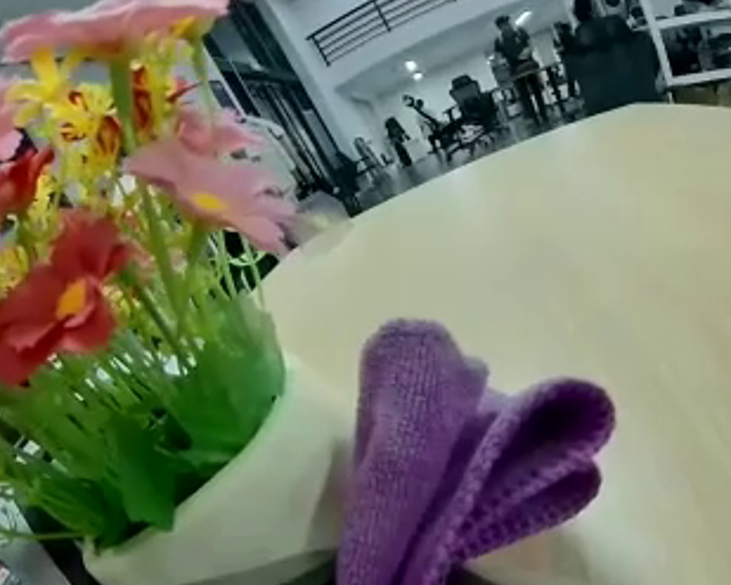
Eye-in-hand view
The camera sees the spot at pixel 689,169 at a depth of 32 centimeters.
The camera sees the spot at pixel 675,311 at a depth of 17 centimeters.
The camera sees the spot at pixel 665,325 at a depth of 17 centimeters.
